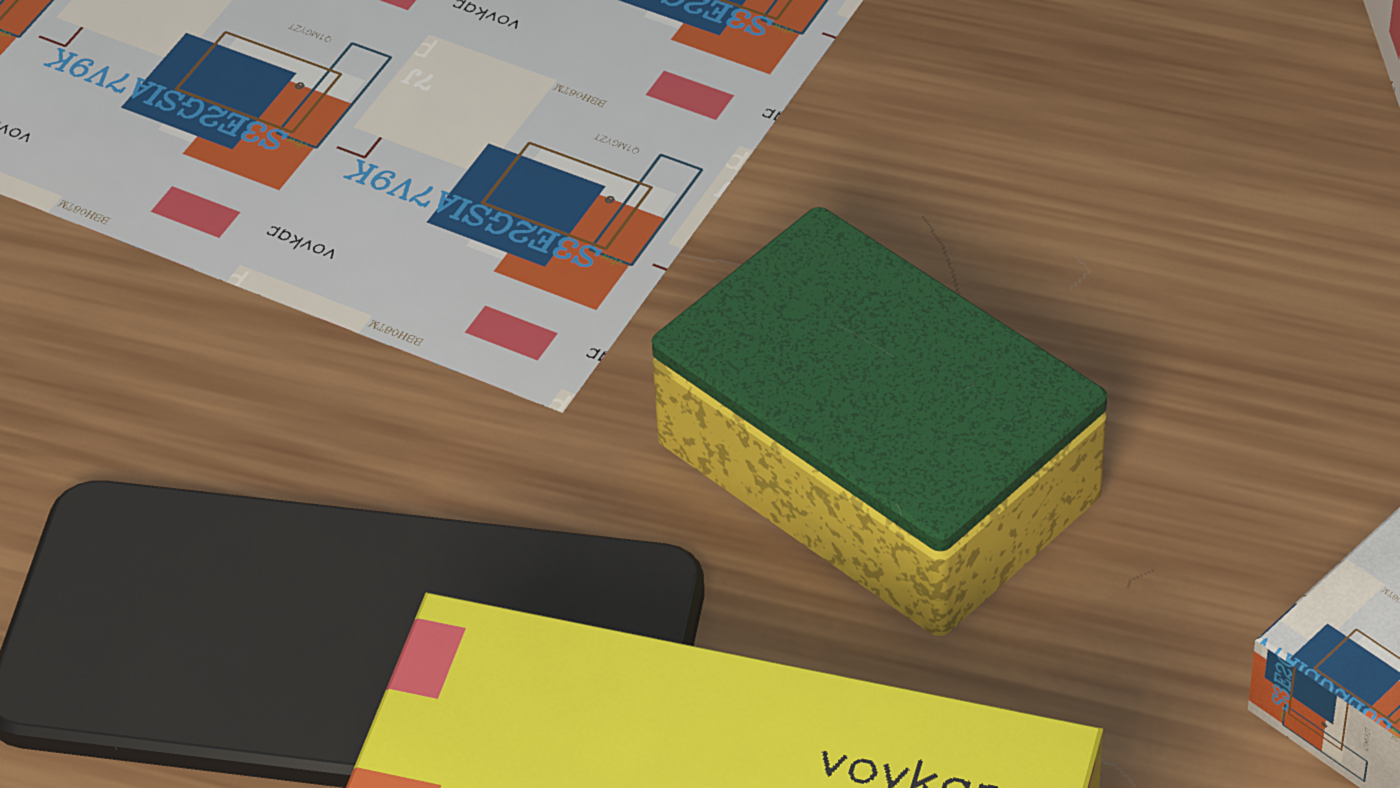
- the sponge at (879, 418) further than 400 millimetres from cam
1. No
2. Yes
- 2. Yes
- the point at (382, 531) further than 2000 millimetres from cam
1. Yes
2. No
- 2. No
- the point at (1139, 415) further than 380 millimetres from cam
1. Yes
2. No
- 1. Yes
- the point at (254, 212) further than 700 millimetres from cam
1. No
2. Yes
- 2. Yes
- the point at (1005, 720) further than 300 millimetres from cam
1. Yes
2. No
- 1. Yes
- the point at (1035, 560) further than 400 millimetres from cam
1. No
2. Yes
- 2. Yes
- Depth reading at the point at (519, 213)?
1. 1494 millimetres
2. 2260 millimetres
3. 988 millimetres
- 3. 988 millimetres
